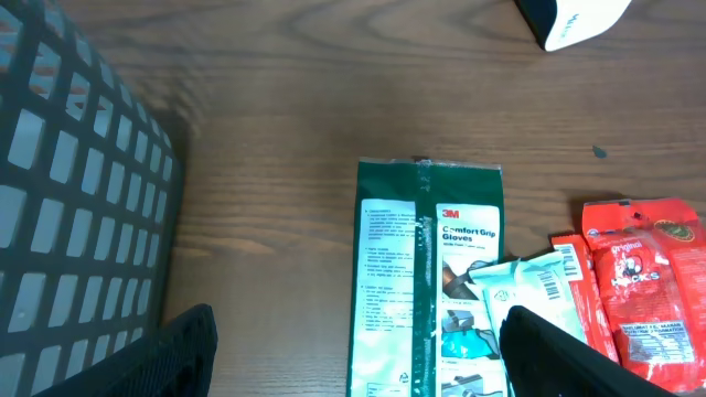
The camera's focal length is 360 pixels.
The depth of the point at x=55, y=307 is 180mm.
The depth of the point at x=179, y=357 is 81mm.
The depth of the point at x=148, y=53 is 399mm.
